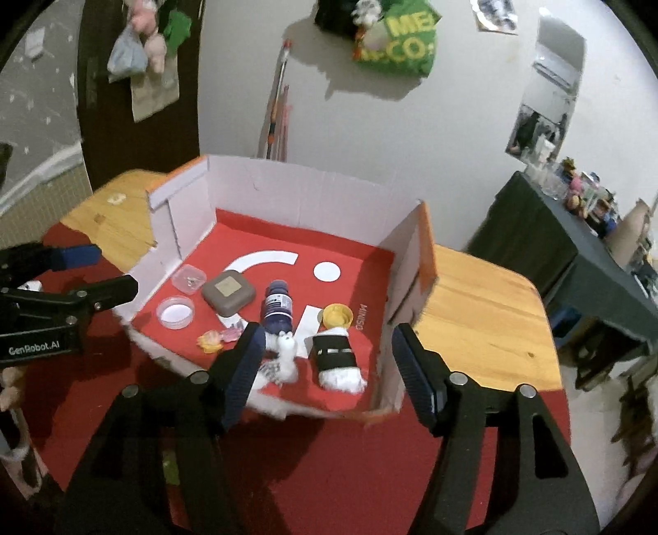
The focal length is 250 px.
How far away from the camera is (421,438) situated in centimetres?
18.0

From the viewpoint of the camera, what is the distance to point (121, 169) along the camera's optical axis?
907 millimetres

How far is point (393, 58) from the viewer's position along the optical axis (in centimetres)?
73.6

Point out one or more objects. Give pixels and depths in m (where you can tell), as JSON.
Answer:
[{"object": "small yellow-pink toy", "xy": [214, 340], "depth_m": 0.207}, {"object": "round clear lid", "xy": [176, 312]}, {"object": "wooden table", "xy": [485, 313], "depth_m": 0.310}, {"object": "red cloth", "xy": [329, 453], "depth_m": 0.168}, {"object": "yellow cap", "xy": [337, 316], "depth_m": 0.261}, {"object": "shallow cardboard box", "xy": [304, 194], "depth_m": 0.311}]

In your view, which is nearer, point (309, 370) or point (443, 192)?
point (309, 370)

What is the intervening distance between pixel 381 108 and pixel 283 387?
1.208 meters

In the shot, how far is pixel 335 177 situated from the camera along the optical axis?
289 millimetres

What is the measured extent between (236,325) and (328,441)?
139mm

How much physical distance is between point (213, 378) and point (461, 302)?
336 millimetres

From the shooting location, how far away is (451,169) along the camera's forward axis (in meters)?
1.098

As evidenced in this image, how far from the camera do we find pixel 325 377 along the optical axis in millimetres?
196

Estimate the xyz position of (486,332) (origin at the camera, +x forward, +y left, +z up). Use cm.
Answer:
(28.5, -21.5, -9.4)

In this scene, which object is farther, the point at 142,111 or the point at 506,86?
the point at 142,111

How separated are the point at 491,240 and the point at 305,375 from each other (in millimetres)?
1288

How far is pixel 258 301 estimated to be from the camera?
272mm

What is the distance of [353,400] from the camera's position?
198mm

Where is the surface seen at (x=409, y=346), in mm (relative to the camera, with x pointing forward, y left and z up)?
(92, -32, -33)

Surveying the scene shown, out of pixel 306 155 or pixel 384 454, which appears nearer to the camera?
pixel 384 454
